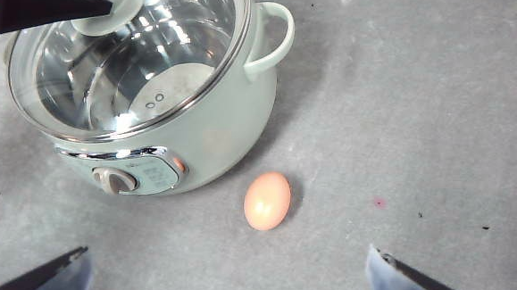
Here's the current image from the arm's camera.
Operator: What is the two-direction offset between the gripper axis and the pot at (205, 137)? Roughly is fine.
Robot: 28 mm left and 21 mm down.
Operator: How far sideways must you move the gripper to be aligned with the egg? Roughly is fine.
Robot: 28 mm right.
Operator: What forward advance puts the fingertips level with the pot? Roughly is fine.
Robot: Approx. 228 mm.
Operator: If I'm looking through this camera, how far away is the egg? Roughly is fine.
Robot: Approx. 373 mm.
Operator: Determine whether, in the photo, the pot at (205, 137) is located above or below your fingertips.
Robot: Above.
